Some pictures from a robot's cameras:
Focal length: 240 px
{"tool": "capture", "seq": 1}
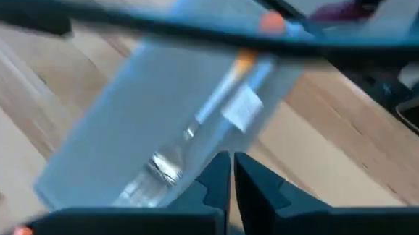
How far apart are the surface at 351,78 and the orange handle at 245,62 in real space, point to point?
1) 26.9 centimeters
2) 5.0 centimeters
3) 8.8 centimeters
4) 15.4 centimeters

3

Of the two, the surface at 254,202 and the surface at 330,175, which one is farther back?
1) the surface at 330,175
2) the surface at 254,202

1

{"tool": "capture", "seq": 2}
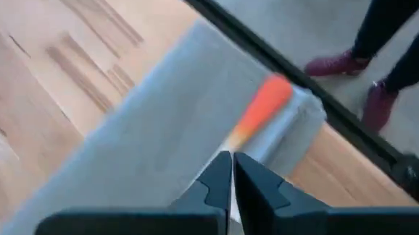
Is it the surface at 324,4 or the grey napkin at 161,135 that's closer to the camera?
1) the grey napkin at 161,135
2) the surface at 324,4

1

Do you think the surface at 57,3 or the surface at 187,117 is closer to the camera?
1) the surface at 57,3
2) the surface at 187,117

2

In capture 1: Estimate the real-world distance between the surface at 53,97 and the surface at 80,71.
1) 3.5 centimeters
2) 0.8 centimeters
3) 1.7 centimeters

1

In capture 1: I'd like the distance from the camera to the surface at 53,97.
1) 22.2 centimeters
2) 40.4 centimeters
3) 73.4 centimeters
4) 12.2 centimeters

1

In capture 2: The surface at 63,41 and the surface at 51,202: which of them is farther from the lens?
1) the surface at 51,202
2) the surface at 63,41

2

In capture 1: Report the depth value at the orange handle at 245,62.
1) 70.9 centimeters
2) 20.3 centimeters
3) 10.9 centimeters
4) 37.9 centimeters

2

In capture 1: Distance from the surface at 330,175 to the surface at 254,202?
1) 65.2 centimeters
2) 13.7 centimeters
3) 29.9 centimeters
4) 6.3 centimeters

2

